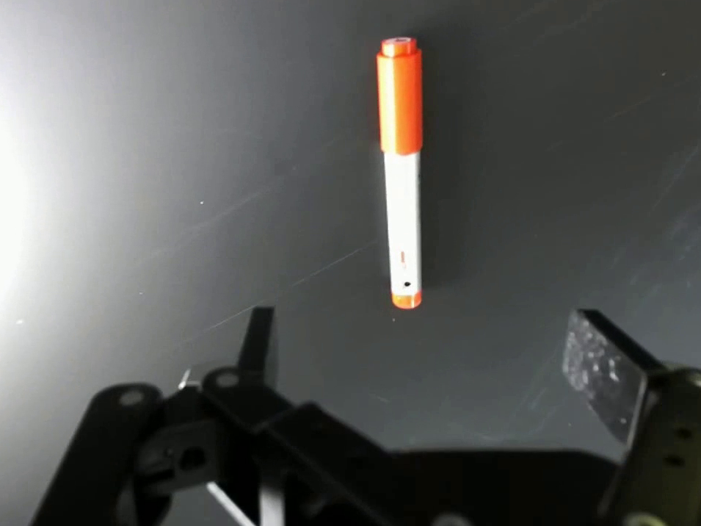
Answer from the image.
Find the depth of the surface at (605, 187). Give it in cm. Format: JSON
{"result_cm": 28.5}
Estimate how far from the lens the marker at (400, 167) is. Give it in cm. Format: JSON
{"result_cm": 25.0}
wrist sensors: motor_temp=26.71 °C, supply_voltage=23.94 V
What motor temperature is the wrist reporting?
26.71 °C
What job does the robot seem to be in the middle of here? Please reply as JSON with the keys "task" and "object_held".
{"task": "apparently reaching to pick up the marker", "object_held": false}
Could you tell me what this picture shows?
An orange and white marker lies on a dark, lightly scratched surface, with the black jaws of a gripper reaching in from the bottom of the view.
